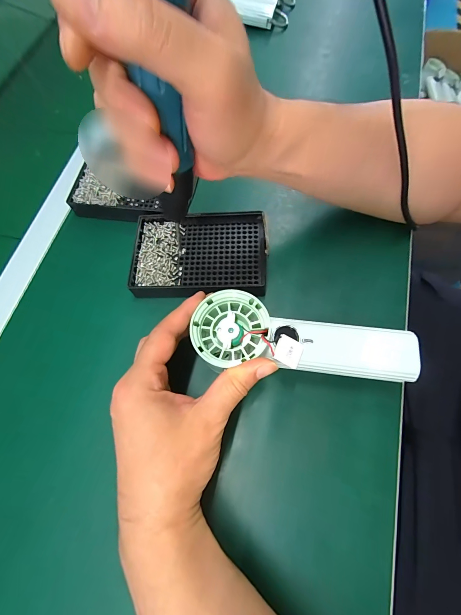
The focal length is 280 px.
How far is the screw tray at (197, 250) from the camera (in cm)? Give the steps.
Edge pixels: (132, 255), (267, 254)
True size ≈ 14.0 cm
Size in pixels = √((267 − 132)² + (255 − 254)²) = 135 px
Depth = focal length × true size ÷ size in pixels = 280 × 14.0 ÷ 135 = 29.0 cm
